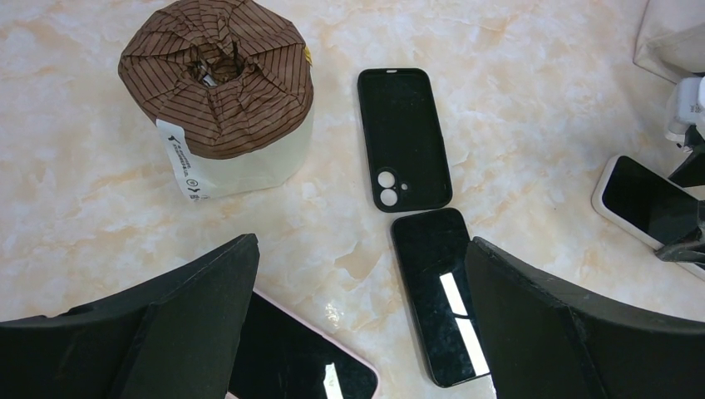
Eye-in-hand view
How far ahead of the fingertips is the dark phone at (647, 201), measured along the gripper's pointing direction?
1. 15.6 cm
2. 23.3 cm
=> 1
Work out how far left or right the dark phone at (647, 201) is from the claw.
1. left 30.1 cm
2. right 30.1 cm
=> 2
